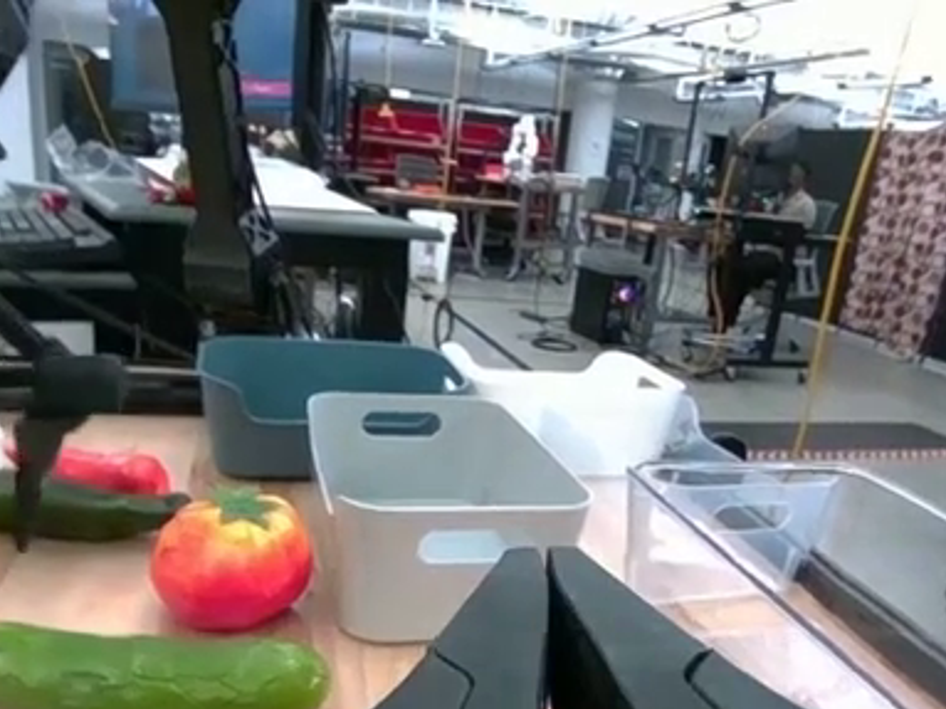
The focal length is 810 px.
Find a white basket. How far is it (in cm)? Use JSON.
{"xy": [426, 485], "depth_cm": 58.9}
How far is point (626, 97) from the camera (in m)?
4.821
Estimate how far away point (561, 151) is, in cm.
489.6
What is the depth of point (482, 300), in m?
4.686
